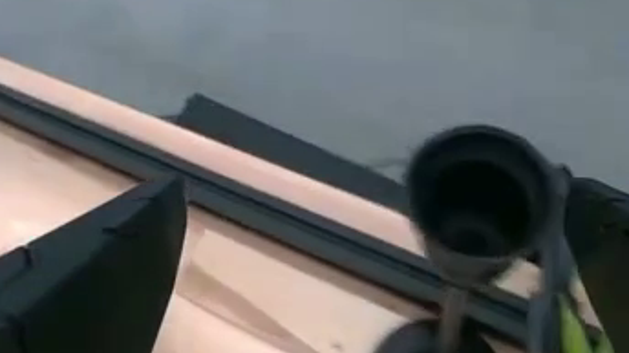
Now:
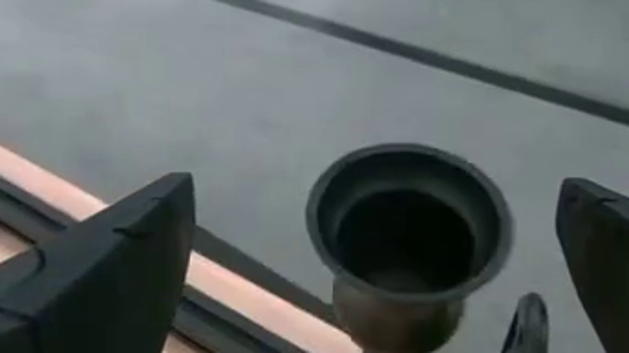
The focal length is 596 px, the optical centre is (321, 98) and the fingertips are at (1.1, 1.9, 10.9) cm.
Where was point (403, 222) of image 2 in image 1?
[470, 182]
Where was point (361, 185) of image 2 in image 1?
[438, 160]
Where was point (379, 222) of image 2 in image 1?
[451, 184]
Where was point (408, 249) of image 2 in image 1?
[475, 201]
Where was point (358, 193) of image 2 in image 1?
[436, 168]
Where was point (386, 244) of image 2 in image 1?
[458, 199]
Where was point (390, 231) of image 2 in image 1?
[460, 190]
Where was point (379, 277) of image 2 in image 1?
[450, 221]
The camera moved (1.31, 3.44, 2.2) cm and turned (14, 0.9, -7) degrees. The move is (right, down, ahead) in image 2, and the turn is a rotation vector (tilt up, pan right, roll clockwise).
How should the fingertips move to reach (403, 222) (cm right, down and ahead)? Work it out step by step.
Match in image 1: (470, 182)
Lens distortion: small
Corrected for the turn = (470, 182) rotated by (-14, -0.9, 7) degrees = (449, 357)
Disparity in y = 357 − 222 = 135 px
Pixels from centre = 357 − 98 = 259 px
Depth = (focal length × move down − pixels from centre × move ahead) / disparity = (596 × 3.44 − 259 × 2.2) / 135 = (2050.24 − 569.8) / 135 = 1480.44 / 135 = 11.0 cm
Right of the camera = (x − centre x) × depth / focal length = (403 − 321) × 11.0 / 596 = 1.5 cm
Down from the camera = (y − centre y) × depth / focal length = (222 − 98) × 11.0 / 596 = 2.3 cm
Offset = (right, down, depth) − fingertips = (1.5, 2.3, 11.0) − (1.1, 1.9, 10.9) = (0.4, 0.4, 0.1) cm
Would the fingertips close on that exact spot? yes
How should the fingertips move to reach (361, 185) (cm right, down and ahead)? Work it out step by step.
Match in image 1: (438, 160)
Lens distortion: small
Corrected for the turn = (438, 160) rotated by (-14, -0.9, 7) degrees = (417, 328)
Disparity in y = 328 − 185 = 143 px
Pixels from centre = 328 − 98 = 230 px
Depth = (focal length × move down − pixels from centre × move ahead) / disparity = (596 × 3.44 − 230 × 2.2) / 143 = (2050.24 − 506) / 143 = 1544.24 / 143 = 10.8 cm
Right of the camera = (x − centre x) × depth / focal length = (361 − 321) × 10.8 / 596 = 0.7 cm
Down from the camera = (y − centre y) × depth / focal length = (185 − 98) × 10.8 / 596 = 1.6 cm
Offset = (right, down, depth) − fingertips = (0.7, 1.6, 10.8) − (1.1, 1.9, 10.9) = (-0.4, -0.3, -0.1) cm
Would the fingertips close on that exact spot? yes
